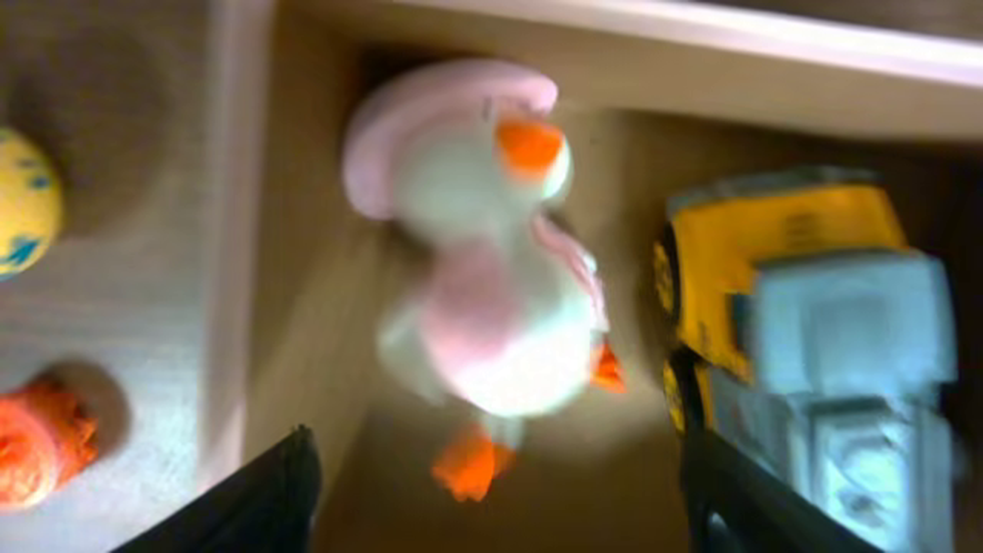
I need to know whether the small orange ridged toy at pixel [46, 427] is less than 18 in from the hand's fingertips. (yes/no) yes
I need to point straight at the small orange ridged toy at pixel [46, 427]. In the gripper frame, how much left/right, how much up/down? left: 7.7 in, then down: 3.2 in
